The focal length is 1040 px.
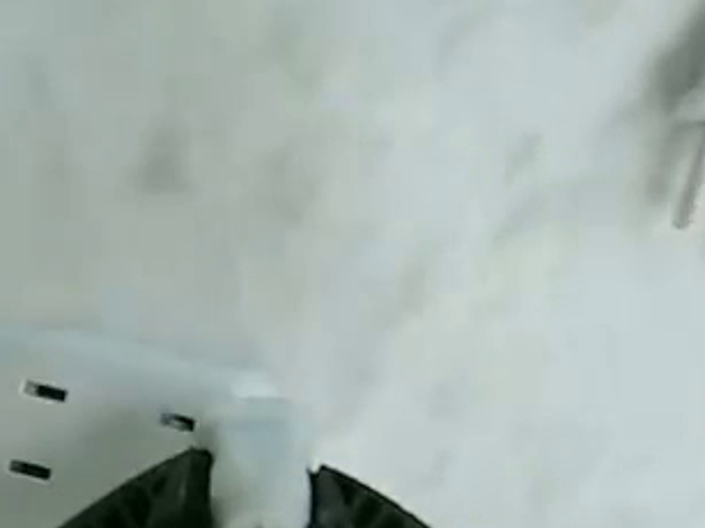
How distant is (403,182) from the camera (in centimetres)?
17.5

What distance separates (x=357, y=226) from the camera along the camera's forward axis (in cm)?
17.5

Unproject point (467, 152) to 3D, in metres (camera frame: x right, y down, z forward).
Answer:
(0.019, -0.018, 0.174)

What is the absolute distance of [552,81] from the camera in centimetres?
17.4

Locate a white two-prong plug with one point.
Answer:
[251, 448]

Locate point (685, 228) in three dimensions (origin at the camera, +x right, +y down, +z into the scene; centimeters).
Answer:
(5.2, -0.5, 17.1)

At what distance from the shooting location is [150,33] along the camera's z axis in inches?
7.08

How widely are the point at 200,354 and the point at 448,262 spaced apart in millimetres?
44

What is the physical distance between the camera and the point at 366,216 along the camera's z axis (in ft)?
0.573

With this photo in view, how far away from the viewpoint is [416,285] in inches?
6.83

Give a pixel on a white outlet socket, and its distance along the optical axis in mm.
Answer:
(67, 409), 173 mm

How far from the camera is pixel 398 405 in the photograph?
0.172m

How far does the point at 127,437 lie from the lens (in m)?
0.172

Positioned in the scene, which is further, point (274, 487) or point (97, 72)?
point (97, 72)

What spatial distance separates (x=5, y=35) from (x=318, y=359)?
7.8 cm

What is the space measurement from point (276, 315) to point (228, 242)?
1.5cm

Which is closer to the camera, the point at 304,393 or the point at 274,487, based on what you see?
the point at 274,487

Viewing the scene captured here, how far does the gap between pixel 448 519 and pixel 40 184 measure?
0.090 m
